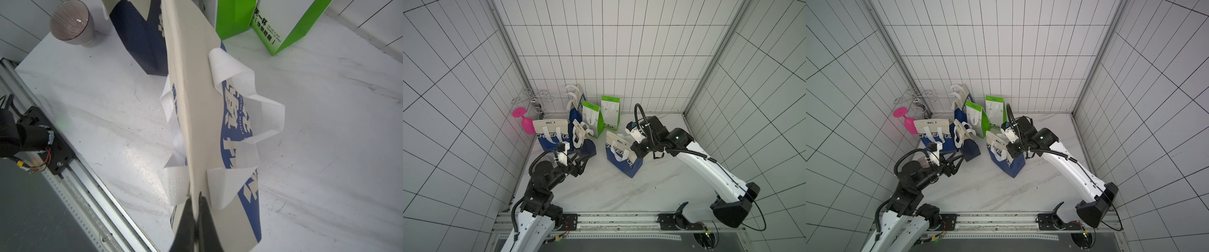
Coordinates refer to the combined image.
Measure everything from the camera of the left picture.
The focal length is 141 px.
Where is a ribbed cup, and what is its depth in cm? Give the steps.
Position in the image: (72, 24)
Endpoints: (49, 22), (93, 22)
Span in pixels = 93 − 49 = 44 px
Real span ≈ 12.8 cm
Depth = focal length × real span ÷ span in pixels = 141 × 12.8 ÷ 44 = 41.0 cm
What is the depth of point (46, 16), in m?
0.466
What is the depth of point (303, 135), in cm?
33.7
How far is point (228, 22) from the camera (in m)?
0.328
